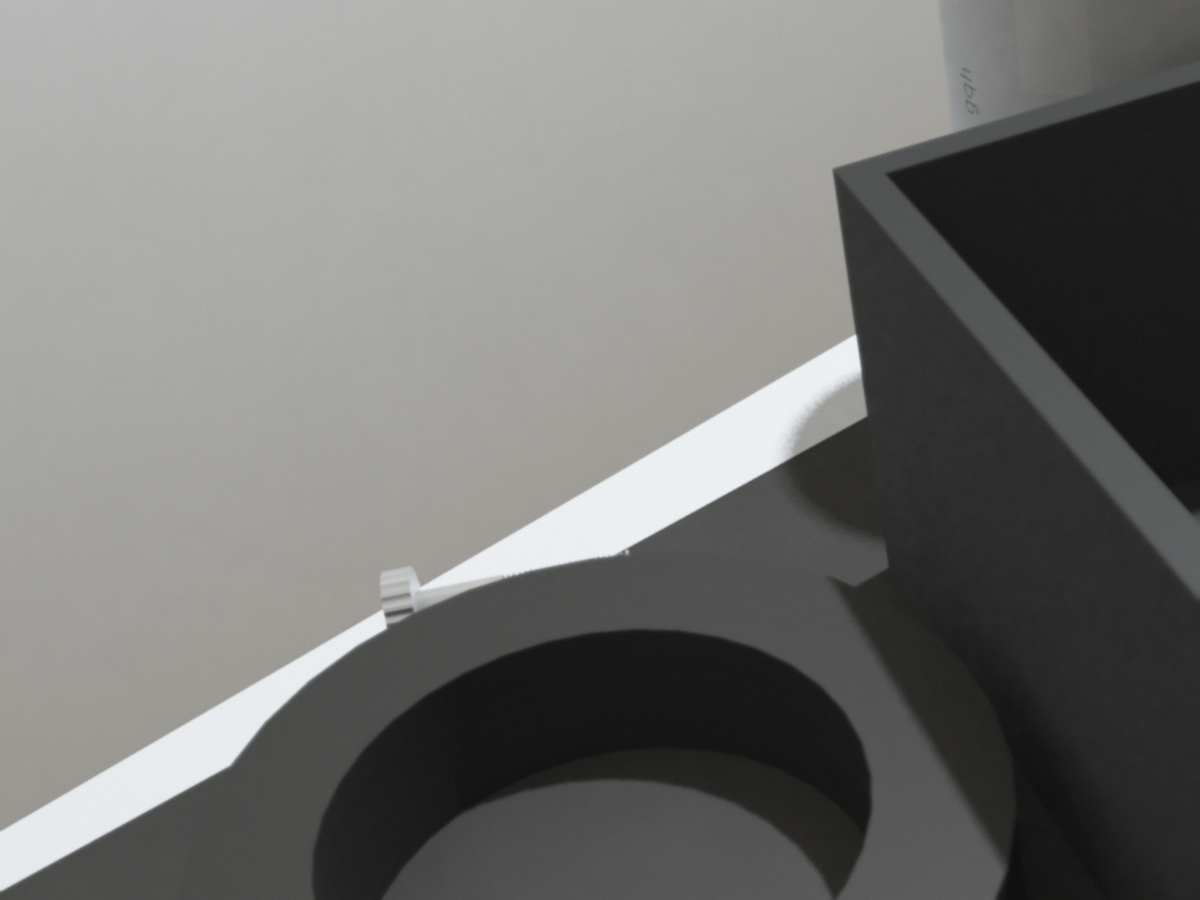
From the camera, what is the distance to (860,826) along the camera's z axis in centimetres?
30.4

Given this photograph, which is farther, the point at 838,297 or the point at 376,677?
the point at 838,297

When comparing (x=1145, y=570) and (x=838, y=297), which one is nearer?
(x=1145, y=570)

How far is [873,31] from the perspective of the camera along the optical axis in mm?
873

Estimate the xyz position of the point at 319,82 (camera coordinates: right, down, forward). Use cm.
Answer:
(-9.7, -12.6, 73.0)

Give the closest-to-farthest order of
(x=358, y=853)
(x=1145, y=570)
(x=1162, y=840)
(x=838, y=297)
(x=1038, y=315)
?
(x=1145, y=570)
(x=1162, y=840)
(x=358, y=853)
(x=1038, y=315)
(x=838, y=297)

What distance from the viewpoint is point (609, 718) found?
0.33m

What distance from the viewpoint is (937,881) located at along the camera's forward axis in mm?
262

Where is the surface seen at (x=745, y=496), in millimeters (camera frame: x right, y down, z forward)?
(26, 8, 377)

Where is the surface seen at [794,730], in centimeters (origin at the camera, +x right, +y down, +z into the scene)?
(2.8, 4.1, 31.0)

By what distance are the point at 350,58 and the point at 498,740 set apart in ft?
1.49

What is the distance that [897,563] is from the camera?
0.35 metres

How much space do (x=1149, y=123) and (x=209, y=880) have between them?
0.17m

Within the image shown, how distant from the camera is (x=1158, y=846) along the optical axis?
25.7cm

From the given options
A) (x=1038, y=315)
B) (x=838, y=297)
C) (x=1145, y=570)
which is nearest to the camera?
(x=1145, y=570)

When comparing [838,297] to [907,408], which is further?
[838,297]

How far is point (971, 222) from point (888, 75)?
23.17 inches

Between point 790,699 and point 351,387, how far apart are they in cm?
49.8

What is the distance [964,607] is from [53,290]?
45.9 cm

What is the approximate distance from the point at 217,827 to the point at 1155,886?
0.414 ft

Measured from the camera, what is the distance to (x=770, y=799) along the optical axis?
314 mm

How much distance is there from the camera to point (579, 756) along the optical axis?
328 mm

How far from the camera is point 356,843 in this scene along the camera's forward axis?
0.30 metres
